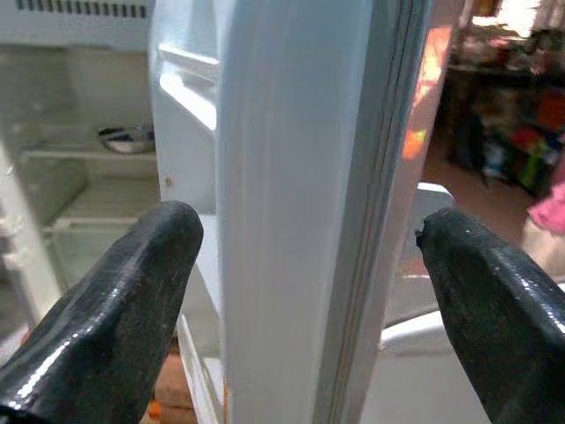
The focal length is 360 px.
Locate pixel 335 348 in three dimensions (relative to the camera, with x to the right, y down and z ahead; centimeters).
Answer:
(3.7, 9.5, 24.2)

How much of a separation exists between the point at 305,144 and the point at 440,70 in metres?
0.070

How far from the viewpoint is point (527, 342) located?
0.197 ft

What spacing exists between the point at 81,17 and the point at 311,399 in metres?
0.670

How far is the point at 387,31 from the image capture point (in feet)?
0.506

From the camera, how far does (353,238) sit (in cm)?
20.4

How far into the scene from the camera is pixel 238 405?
0.279m

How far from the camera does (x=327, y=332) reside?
23.7 centimetres

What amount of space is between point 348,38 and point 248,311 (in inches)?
6.74

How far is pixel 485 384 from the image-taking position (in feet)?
0.236

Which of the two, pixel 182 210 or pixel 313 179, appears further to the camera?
pixel 313 179

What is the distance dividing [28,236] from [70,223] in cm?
8.3

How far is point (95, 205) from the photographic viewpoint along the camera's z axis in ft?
2.747

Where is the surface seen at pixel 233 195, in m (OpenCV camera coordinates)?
(-0.026, -0.008, 0.193)

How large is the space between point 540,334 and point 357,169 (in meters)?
0.135

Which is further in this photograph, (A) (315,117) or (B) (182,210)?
(A) (315,117)

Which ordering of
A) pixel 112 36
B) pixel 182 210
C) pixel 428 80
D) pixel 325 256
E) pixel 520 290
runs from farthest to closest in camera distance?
pixel 112 36 > pixel 325 256 > pixel 428 80 > pixel 182 210 > pixel 520 290

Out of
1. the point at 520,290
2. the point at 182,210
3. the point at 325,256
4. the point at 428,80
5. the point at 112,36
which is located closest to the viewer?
the point at 520,290

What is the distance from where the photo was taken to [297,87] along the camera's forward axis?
0.170 metres

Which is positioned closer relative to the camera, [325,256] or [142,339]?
[142,339]

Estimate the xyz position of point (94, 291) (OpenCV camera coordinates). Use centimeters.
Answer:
(-3.2, 1.4, 6.1)

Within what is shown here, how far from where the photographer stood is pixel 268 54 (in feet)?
0.529

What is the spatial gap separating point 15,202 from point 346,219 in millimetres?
764
